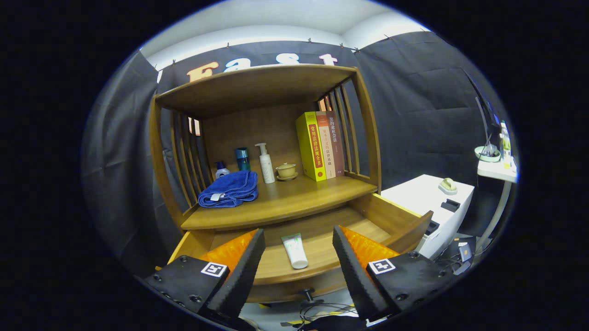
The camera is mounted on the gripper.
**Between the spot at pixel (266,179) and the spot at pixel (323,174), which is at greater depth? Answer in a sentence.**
The spot at pixel (266,179) lies farther out.

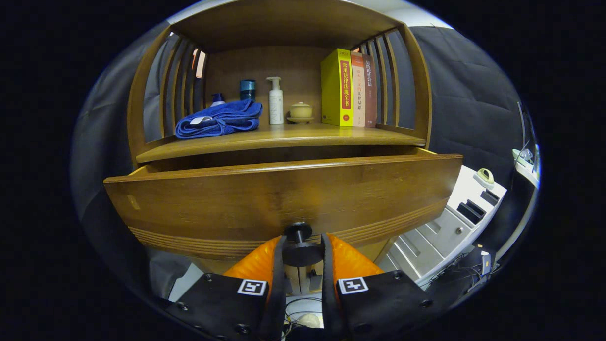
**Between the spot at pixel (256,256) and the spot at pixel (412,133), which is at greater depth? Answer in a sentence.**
The spot at pixel (412,133) lies farther out.

